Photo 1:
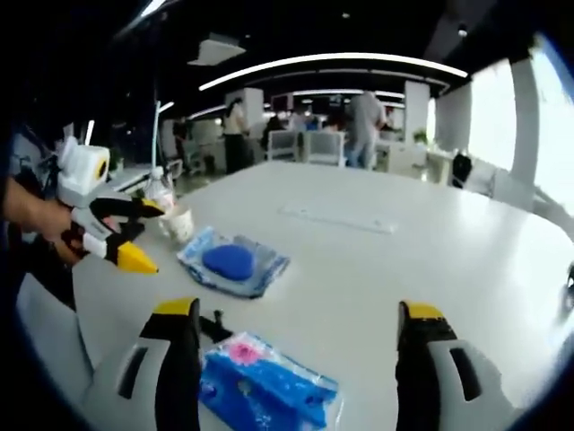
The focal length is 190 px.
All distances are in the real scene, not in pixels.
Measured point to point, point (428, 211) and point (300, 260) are 44.6 cm apart.
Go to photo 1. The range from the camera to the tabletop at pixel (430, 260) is 30.8 cm.
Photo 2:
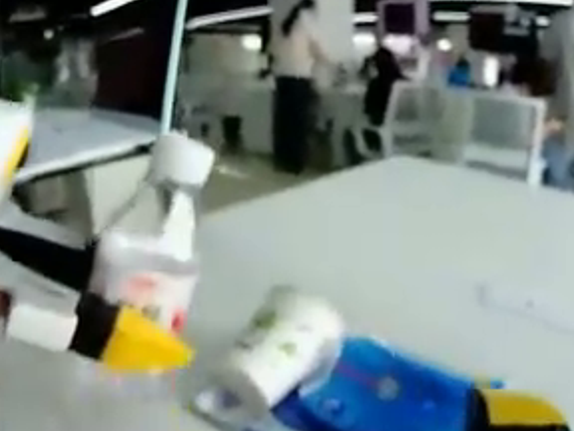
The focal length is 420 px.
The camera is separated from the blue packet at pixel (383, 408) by 26.8 cm.
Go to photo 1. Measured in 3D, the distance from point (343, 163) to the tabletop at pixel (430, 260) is 209.4 cm.
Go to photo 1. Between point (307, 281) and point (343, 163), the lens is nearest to point (307, 281).
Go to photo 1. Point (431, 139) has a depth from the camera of 247.5 cm.
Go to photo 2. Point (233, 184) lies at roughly 353.5 cm from the camera.
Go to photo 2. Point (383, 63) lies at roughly 291.8 cm from the camera.
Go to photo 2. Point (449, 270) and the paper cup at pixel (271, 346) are 32.5 cm apart.
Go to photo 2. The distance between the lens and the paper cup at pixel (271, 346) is 28.5 cm.
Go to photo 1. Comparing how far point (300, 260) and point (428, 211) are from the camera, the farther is point (428, 211).
